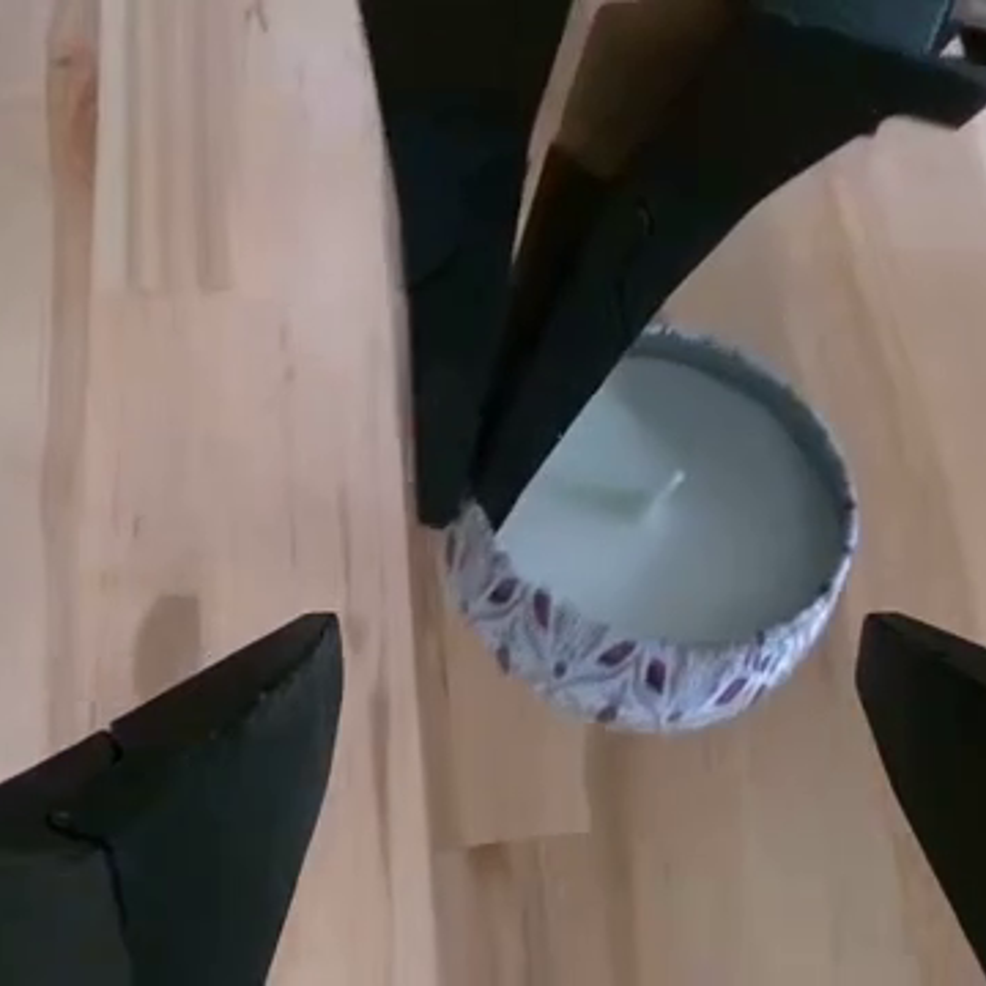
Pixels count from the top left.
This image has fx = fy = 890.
Measure how far the candle tin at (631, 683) sits above or below the gripper's centerline in the wrist view. Report lengths in cm. Tell me briefly. Should be 0.8 cm down.
Suppose you drive the end effector forward by 3 cm. Would you still come up short of the small round candle cup? No.
For alignment with the white candle, how should the TCP move across and up or down in its own frame? Report lengths in cm. Answer in a sentence. Move the gripper 0.9 cm right and 0.6 cm up.
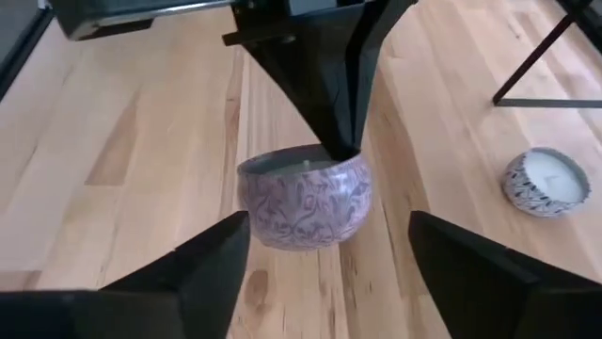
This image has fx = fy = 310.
Suppose you drive the end effector forward by 7.7 cm. Would you still come up short of the small white candle at (550, 173)? Yes.
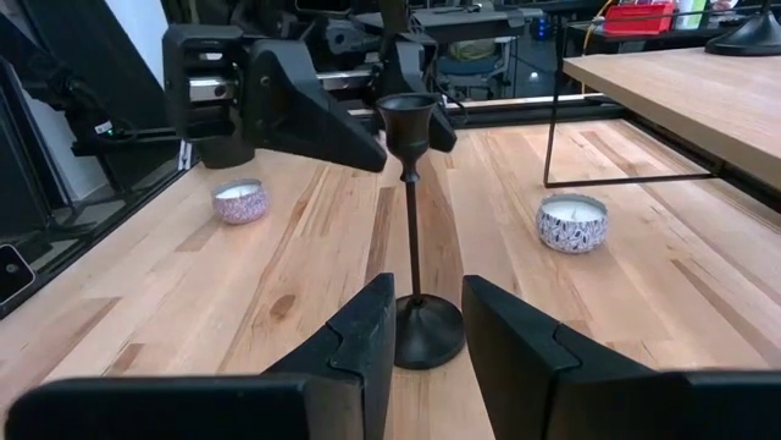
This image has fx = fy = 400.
Suppose you drive the end effector forward by 60 cm. Would you still come up short of the blue-patterned candle bowl at (570, 213)? No.
